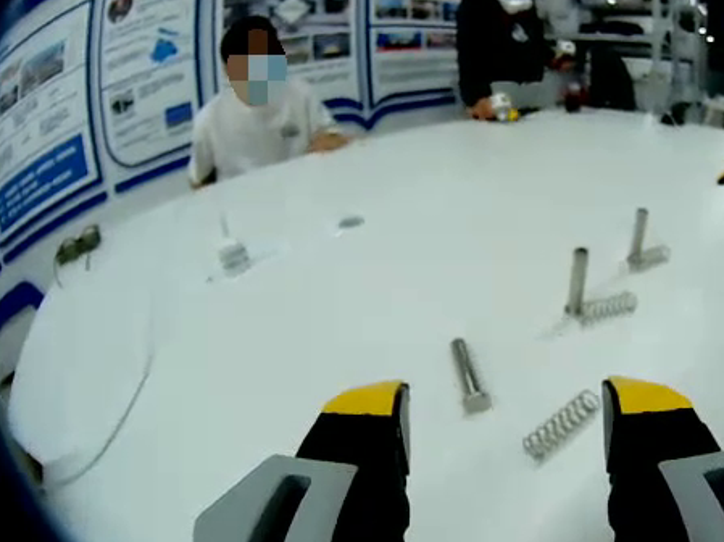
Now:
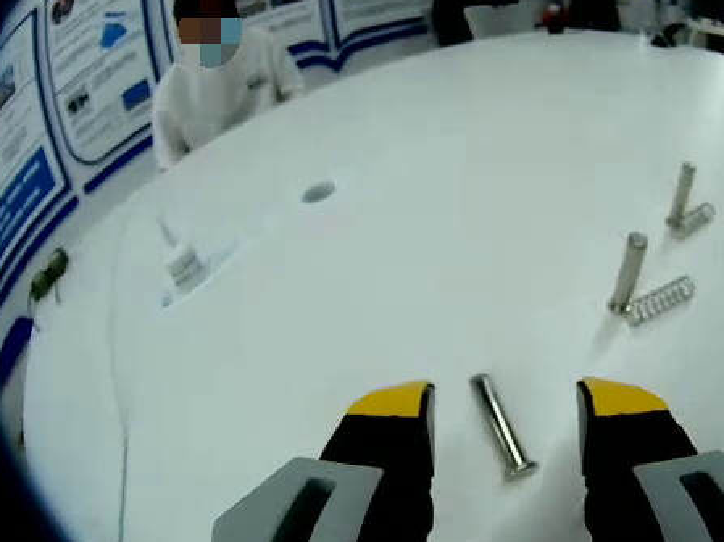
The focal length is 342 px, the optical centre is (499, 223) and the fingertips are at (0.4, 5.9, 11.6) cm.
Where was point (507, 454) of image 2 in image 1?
[466, 387]
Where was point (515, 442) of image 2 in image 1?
[472, 380]
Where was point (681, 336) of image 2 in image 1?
[622, 333]
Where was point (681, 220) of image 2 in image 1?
[639, 255]
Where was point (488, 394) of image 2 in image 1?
[461, 351]
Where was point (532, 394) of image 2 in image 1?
[490, 358]
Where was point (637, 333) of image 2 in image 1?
[585, 328]
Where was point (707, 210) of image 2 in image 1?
[664, 251]
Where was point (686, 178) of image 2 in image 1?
[641, 219]
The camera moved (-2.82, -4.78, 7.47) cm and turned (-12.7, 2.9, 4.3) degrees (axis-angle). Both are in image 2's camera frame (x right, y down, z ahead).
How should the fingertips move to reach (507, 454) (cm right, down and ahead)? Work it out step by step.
Match in image 1: (466, 387)
Lens distortion: too large to triangulate
Depth by eye ≈ 13.3 cm
Right of the camera ≈ 0.4 cm
Down from the camera ≈ 10.7 cm
Offset = (right, down, depth) − fingertips = (0.4, 10.7, 13.3) − (0.4, 5.9, 11.6) = (0.0, 4.8, 1.7) cm
Between the fingers? no
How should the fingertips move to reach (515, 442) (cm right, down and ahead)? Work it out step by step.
Match in image 1: (472, 380)
Lens distortion: too large to triangulate
Depth by eye ≈ 13.8 cm
Right of the camera ≈ 0.8 cm
Down from the camera ≈ 10.4 cm
Offset = (right, down, depth) − fingertips = (0.8, 10.4, 13.8) − (0.4, 5.9, 11.6) = (0.4, 4.5, 2.2) cm
Between the fingers? no
